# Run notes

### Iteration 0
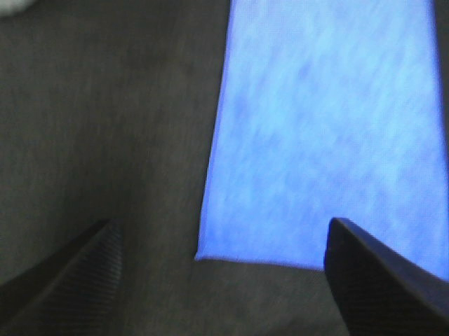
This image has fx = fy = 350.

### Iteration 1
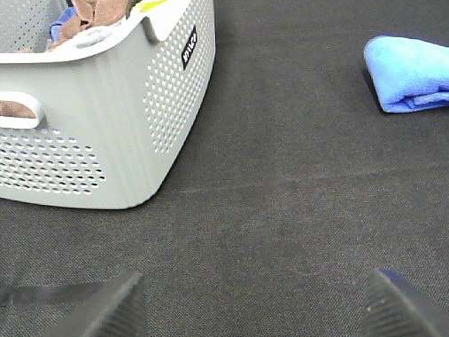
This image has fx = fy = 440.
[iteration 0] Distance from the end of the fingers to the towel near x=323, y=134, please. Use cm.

29.7 centimetres

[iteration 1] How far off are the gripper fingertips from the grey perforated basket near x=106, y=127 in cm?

28.0 centimetres

